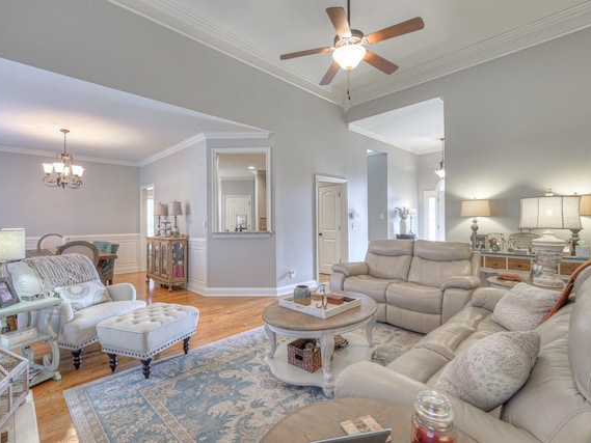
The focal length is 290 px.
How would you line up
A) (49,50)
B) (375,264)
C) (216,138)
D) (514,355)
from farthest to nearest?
(216,138)
(375,264)
(49,50)
(514,355)

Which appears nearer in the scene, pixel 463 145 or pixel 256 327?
pixel 256 327

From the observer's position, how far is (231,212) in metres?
9.22

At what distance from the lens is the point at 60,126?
4378 mm

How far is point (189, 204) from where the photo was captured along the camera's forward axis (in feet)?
17.4

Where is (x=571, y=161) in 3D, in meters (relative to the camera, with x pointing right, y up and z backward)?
(3.43, 0.75, -3.77)

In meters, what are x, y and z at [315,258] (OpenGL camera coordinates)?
(0.36, -0.69, -5.48)

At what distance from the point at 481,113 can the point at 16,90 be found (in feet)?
19.6

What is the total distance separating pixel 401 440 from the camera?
0.84m

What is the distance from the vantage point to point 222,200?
30.1 ft

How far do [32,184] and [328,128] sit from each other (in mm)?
6129

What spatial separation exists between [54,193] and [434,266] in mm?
7314

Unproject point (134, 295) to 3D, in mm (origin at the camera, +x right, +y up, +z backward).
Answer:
(-1733, -790, -3084)

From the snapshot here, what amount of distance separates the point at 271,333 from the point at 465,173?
3.96 metres

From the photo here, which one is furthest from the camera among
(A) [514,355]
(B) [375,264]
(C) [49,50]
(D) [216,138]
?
(D) [216,138]

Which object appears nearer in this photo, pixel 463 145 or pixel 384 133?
pixel 463 145

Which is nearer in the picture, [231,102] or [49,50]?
[49,50]

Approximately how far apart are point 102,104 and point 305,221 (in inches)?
136

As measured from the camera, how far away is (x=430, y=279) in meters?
3.43

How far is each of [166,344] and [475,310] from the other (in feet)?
8.49

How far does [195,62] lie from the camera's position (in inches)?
148

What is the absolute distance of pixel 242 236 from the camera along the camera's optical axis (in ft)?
15.8

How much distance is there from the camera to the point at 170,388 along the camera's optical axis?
2.14m
